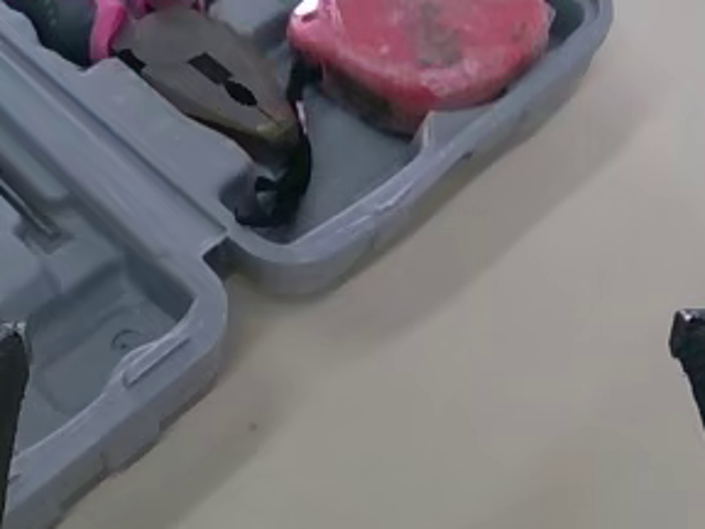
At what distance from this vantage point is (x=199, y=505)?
0.194 metres

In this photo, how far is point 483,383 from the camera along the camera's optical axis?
21.2 centimetres

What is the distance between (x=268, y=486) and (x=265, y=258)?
4.7 cm

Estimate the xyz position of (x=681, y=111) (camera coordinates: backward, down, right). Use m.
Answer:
(-0.262, -0.040, 0.086)

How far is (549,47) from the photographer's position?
0.256m

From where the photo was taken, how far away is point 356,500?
0.196 metres

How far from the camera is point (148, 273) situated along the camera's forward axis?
0.675 ft

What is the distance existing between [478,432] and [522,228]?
5.6 centimetres

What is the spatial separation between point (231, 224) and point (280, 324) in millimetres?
26

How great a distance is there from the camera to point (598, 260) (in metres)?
0.233

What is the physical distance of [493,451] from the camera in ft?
0.667

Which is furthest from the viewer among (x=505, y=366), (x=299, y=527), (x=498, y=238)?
(x=498, y=238)

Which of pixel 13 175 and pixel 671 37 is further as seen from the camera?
pixel 671 37

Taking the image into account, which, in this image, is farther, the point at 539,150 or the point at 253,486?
the point at 539,150

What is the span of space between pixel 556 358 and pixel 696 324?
0.121m

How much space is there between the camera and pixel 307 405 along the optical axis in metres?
0.208

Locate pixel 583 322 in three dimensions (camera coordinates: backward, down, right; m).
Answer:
(-0.223, 0.013, 0.051)

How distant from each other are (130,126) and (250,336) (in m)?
0.059

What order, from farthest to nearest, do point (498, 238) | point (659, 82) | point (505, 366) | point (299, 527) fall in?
point (659, 82)
point (498, 238)
point (505, 366)
point (299, 527)

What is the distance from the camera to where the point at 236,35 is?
248 millimetres

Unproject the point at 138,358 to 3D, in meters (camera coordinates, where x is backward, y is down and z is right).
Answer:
(-0.189, 0.019, -0.043)

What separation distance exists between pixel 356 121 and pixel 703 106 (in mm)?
94

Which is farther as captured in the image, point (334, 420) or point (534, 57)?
point (534, 57)
